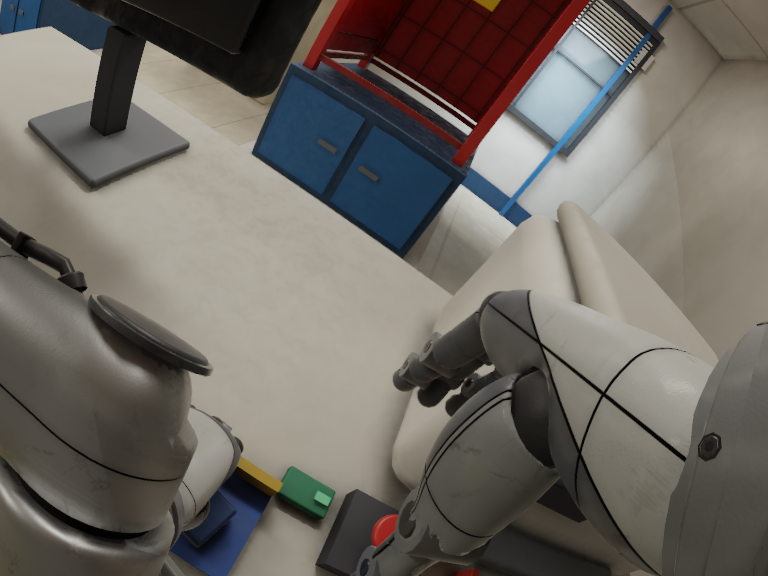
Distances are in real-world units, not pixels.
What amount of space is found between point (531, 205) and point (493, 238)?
913 mm

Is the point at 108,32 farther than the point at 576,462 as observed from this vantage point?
Yes

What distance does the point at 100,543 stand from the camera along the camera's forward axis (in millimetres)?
72

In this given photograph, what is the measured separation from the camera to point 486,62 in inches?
90.48

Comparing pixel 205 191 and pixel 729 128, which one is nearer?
pixel 205 191

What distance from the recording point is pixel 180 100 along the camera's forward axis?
231.1cm

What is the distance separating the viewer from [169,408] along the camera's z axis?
95 millimetres

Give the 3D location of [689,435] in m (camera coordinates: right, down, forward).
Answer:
(0.046, 0.022, 0.042)

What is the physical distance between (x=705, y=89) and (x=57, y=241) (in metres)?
4.757

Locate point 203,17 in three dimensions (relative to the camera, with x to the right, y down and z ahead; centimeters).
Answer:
(-23.4, -35.0, 36.8)

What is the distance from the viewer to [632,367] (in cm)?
5.9

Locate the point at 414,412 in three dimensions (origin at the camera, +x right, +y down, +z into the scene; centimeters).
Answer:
(3.9, 15.9, 47.0)

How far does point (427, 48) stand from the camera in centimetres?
236.8

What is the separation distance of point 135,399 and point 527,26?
9.533 feet

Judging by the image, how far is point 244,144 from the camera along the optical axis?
2.221 metres

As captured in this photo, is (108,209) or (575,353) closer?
(575,353)

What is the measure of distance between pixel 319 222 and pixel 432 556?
0.722 m

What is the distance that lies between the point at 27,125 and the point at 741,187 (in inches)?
132.73

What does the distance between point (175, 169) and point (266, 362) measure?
436mm

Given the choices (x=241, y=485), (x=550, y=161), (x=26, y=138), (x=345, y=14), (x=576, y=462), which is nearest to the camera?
(x=576, y=462)

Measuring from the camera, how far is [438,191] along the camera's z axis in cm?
196.4

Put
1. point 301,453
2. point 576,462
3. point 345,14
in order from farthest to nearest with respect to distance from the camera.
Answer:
point 345,14 → point 301,453 → point 576,462

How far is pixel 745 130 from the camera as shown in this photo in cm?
180.2
